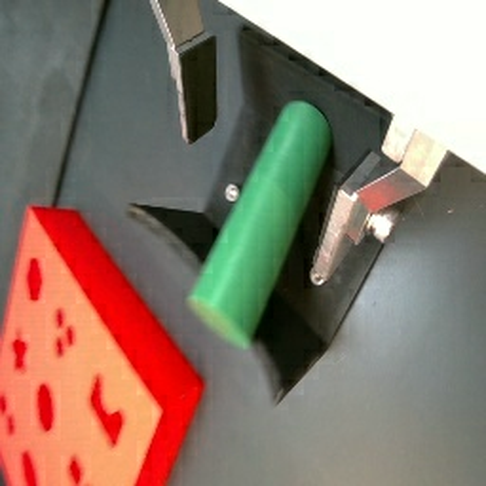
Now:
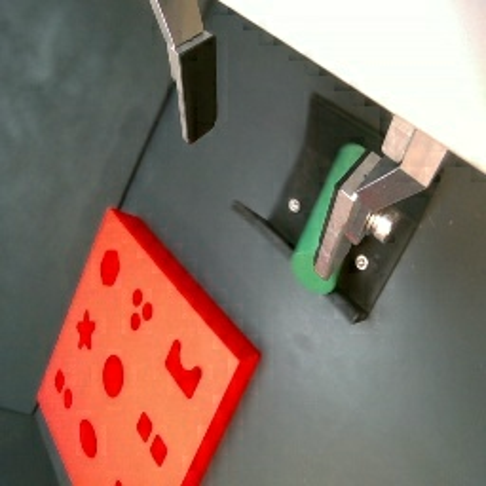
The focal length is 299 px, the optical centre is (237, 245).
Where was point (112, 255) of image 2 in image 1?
[36, 264]
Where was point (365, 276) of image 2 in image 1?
[324, 292]
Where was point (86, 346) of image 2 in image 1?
[20, 369]
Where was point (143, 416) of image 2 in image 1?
[74, 458]
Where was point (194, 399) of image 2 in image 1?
[119, 449]
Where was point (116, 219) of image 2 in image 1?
[37, 220]
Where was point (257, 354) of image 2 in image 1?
[199, 383]
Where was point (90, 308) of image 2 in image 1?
[21, 326]
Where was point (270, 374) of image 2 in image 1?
[216, 408]
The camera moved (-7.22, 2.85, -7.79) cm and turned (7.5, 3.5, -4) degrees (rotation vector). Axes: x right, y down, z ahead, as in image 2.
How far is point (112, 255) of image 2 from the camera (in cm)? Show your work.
Same point in image 1: (36, 264)
Lens distortion: small
Without the rotation = (36, 264) rotated by (-7.5, -3.5, 4) degrees = (3, 290)
Shift in x = 3 - 112 = -109 px
Pixels from centre = 3 - 237 = -234 px
Depth = (focal length * move right - pixels from centre * move ahead) / shift = (299 * (-7.22) - (-234) * (-7.79)) / (-109) = (-2158.78 - 1822.86) / (-109) = -3981.64 / (-109) = 36.5 cm
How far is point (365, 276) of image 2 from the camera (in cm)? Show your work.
Same point in image 1: (324, 292)
Lens distortion: small, but non-square pixels can throw off triangulation
Estimated depth ≈ 26.1 cm
